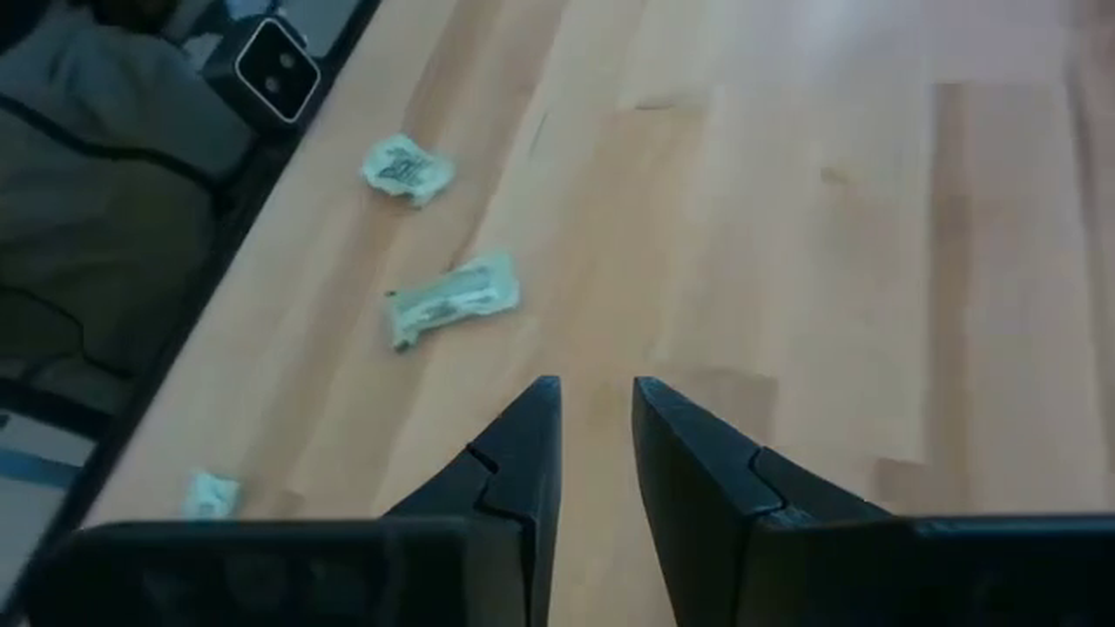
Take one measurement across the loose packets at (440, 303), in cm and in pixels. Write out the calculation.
Physical size ≈ 5.5 cm
Edge pixels: (391, 322), (515, 275)
Size in the image = √((515 − 391)² + (322 − 275)²) = 133 px
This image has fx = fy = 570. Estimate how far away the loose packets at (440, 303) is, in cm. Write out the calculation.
Distance from the camera = focal length × physical size / size in the image = 570 × 5.5 / 133 = 23.6 cm
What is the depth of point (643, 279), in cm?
22.1
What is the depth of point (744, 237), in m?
0.22
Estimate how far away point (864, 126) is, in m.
0.22
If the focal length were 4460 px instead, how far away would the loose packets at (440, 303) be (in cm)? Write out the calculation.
Distance from the camera = focal length × physical size / size in the image = 4460 × 5.5 / 133 = 184.4 cm
